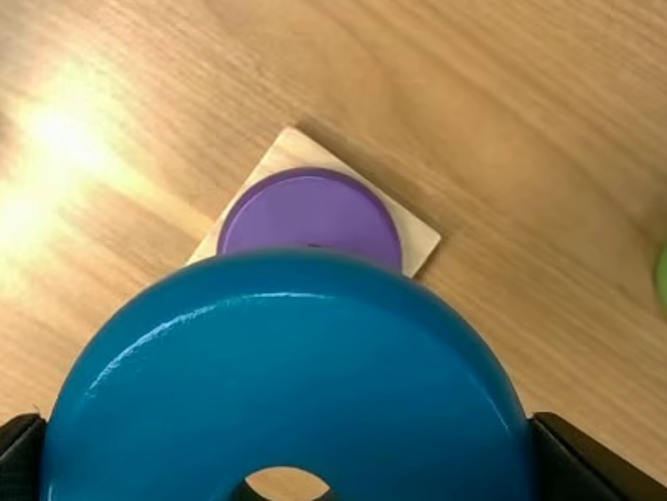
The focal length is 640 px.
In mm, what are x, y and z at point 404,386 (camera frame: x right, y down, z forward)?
(8, 16, 79)

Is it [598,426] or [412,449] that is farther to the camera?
[598,426]

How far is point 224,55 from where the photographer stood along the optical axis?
28.5 cm

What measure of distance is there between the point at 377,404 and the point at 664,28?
11.09 inches

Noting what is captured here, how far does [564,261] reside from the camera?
0.308 m

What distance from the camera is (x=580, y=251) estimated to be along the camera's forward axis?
0.307 meters

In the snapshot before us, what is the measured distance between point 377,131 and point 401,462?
0.749 ft

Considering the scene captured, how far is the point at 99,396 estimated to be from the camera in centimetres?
7.7

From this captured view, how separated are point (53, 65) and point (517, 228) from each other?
0.228 metres

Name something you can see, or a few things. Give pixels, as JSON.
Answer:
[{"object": "purple ring", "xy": [315, 213]}, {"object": "dark blue ring", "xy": [290, 381]}]

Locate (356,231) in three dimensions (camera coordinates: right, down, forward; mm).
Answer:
(9, -8, 259)

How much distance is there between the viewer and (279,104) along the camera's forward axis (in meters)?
0.290

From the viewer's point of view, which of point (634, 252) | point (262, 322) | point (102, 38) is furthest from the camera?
point (634, 252)

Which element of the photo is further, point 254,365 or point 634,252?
point 634,252

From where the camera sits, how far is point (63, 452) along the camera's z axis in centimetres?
8.1

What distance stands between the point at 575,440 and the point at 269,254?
0.147ft

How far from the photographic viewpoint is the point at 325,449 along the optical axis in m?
0.080

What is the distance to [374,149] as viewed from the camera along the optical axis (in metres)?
0.295
